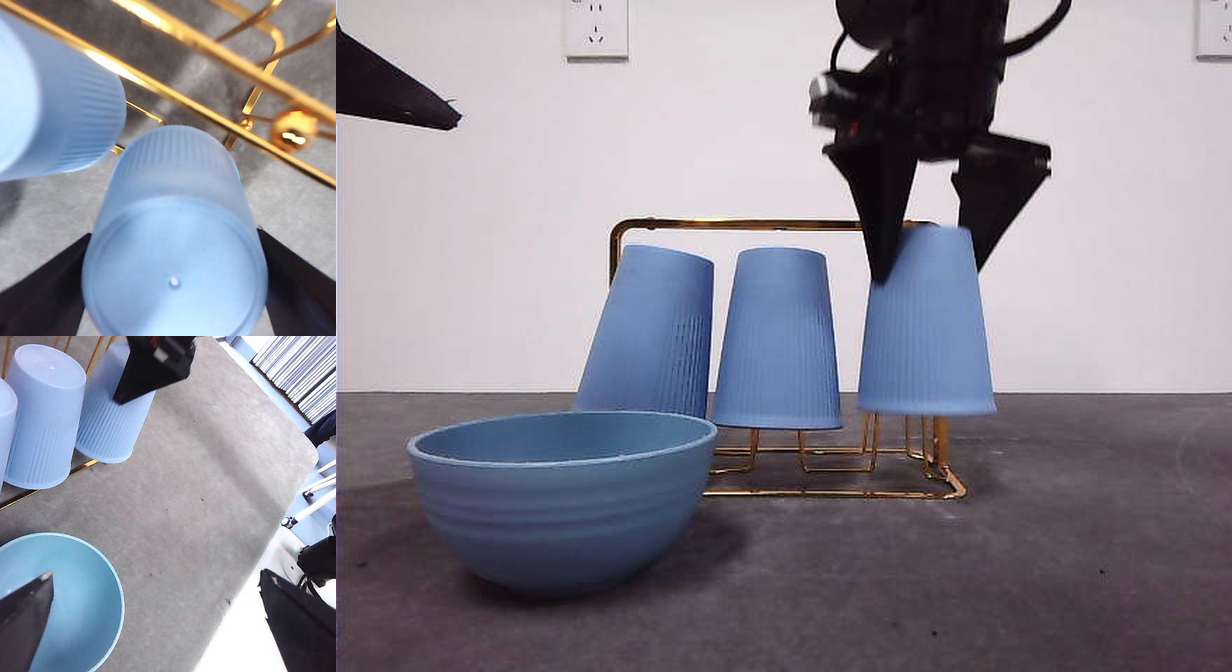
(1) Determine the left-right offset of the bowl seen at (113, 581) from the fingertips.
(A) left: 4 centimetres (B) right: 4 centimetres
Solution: A
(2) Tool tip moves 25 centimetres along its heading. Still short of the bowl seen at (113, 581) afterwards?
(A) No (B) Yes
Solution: A
